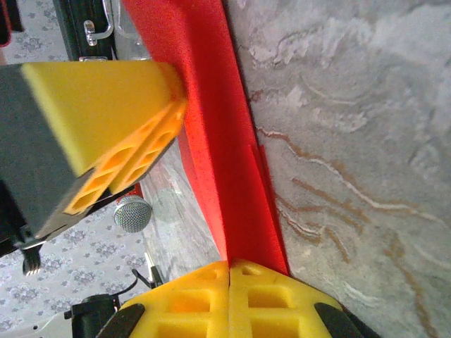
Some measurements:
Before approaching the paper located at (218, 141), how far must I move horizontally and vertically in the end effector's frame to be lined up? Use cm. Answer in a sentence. The gripper should go 0.3 cm to the left and 4.4 cm up.
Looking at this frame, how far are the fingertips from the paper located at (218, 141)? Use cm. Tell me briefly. The fingertips are 4.5 cm from the paper located at (218, 141).
